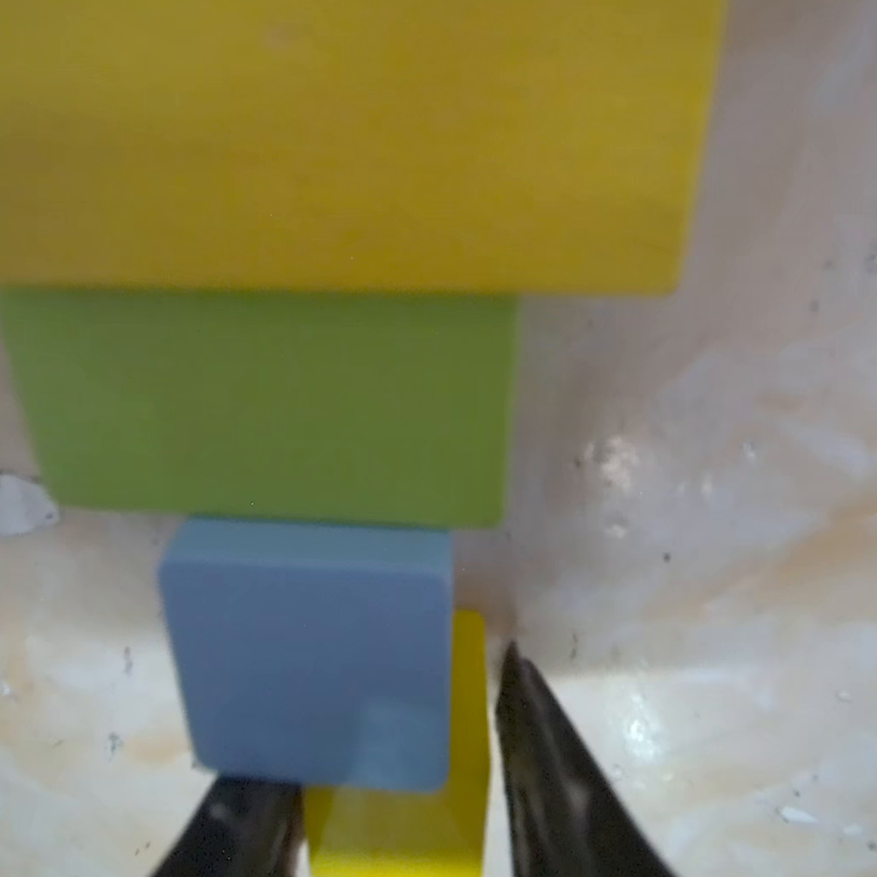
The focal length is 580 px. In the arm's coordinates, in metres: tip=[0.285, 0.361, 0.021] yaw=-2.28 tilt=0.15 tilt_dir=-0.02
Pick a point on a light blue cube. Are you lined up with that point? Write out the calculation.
Light blue cube: pixel (305, 610)
Going straight down, the gripper lands at: (407, 696)
Error right in the image ≈ -0.009 m
Error up in the image ≈ 0.037 m
Image right, in the arm's axes = (cos(yaw), sin(yaw)) = (cos(-2.28), sin(-2.28)) = (-0.651, -0.759)
Image up, in the arm's axes = (-sin(yaw), cos(yaw)) = (0.759, -0.651)
Move = error right × image right + error up × image up = -0.009 × (-0.651, -0.759) + 0.037 × (0.759, -0.651) = (0.034, -0.017) m
Goal = tip + move = (0.285, 0.361) + (0.034, -0.017) = (0.319, 0.344) m
Length of the move = √(0.034² + (-0.017)²) = 0.038 m
Lined up (within 0.02 m)? 0.038 ≥ 0.02, so no
